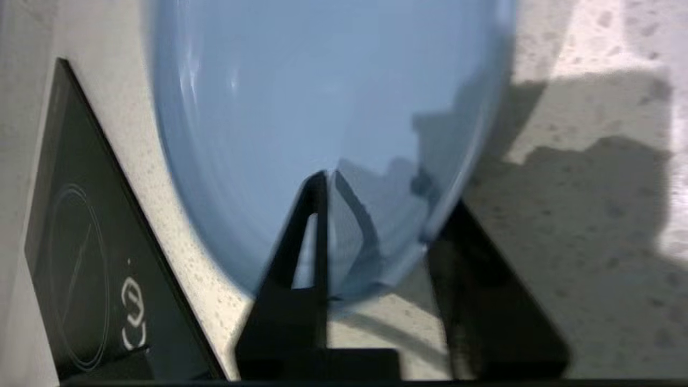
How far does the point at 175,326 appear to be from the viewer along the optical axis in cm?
24.5

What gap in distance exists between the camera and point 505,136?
0.113m

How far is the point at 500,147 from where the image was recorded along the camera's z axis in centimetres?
11.4

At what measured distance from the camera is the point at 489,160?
0.117 m

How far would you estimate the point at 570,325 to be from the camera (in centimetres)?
10.8

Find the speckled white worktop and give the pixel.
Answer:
[591,215]

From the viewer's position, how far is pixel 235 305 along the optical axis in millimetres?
211

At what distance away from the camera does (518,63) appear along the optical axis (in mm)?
108
